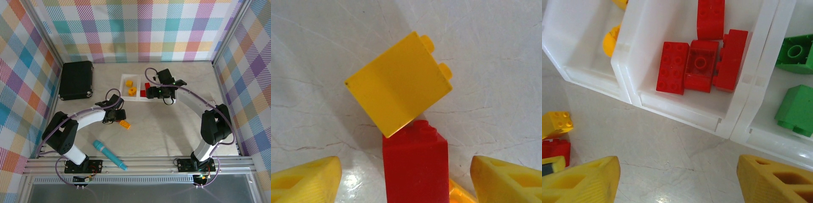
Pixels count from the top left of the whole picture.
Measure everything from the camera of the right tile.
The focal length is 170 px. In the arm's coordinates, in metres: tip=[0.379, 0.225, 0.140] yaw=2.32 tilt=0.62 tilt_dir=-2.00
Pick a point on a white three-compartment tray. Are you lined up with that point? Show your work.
White three-compartment tray: at (681, 112)
Where the gripper would land if lowered straight down: (703, 139)
Offset right in the image ~ -0.017 m
Offset up in the image ~ 0.033 m
Image right, in the arm's axes = (cos(yaw), sin(yaw)) = (cos(2.32), sin(2.32)) = (-0.681, 0.732)
Image up, in the arm's axes = (-sin(yaw), cos(yaw)) = (-0.732, -0.681)
Move = offset right * image right + offset up * image up = -0.017 * (-0.681, 0.732) + 0.033 * (-0.732, -0.681) = (-0.013, -0.035) m
New position = tip + move = (0.379, 0.225) + (-0.013, -0.035) = (0.366, 0.190) m
Distance to move = sqrt((-0.013)**2 + (-0.035)**2) = 0.037 m
Lined up (within 0.02 m)? 0.037 >= 0.02, so no
